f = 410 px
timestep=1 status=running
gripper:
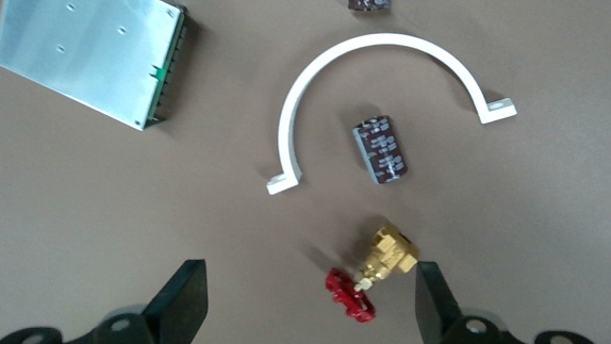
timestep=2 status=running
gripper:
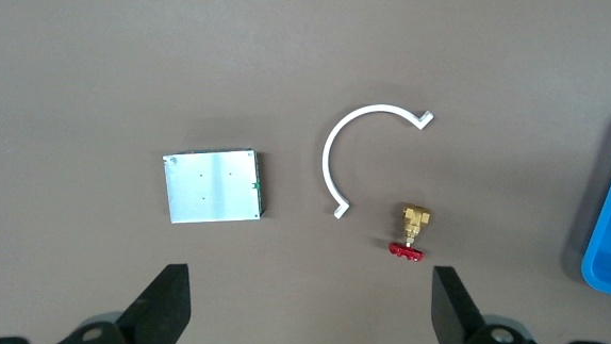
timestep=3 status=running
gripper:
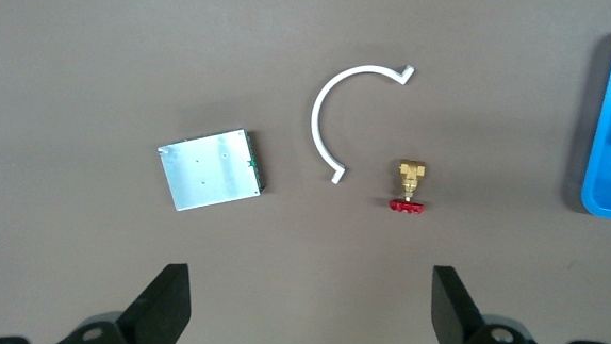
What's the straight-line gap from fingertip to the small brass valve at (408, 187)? 44.4 cm
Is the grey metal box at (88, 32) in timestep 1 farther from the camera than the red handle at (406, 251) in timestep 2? no
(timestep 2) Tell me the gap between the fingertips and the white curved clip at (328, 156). 43.9 cm
